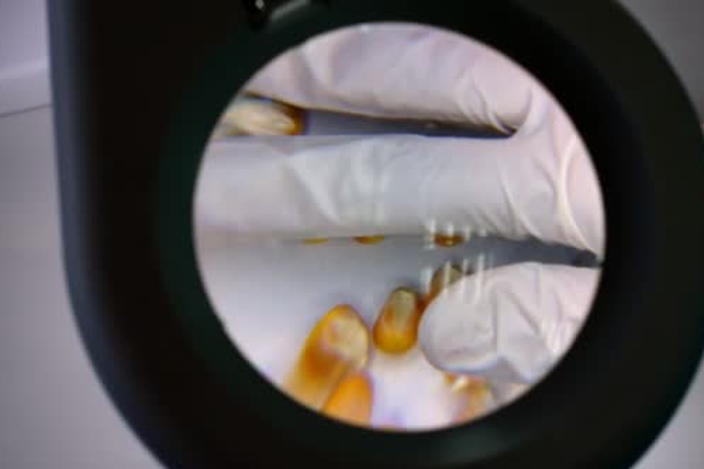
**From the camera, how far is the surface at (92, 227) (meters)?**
0.216 meters

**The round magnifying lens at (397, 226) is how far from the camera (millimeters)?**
323 millimeters

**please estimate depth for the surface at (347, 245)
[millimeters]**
340 millimeters

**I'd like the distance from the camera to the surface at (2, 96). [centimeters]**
33.7 centimeters

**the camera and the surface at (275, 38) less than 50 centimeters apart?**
yes

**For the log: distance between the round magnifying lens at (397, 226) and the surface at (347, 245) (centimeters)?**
2.4 centimeters

